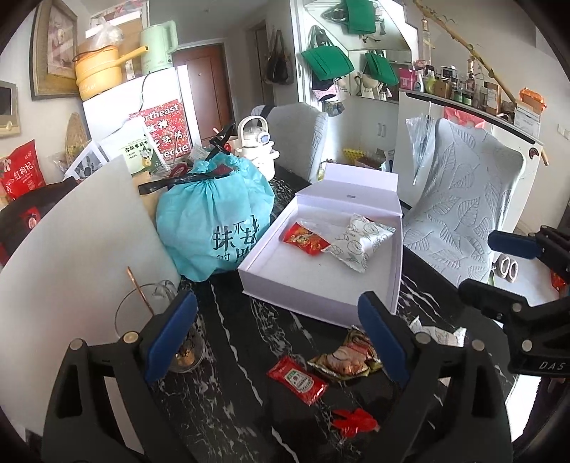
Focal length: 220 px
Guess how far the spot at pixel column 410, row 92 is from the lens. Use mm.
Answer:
1191
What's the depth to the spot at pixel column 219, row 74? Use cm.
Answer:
310.0
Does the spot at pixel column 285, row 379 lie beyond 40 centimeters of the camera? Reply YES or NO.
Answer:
NO.
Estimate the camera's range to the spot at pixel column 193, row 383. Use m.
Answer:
0.223
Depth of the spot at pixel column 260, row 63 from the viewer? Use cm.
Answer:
241.6
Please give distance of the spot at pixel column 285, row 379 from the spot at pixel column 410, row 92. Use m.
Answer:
1.840
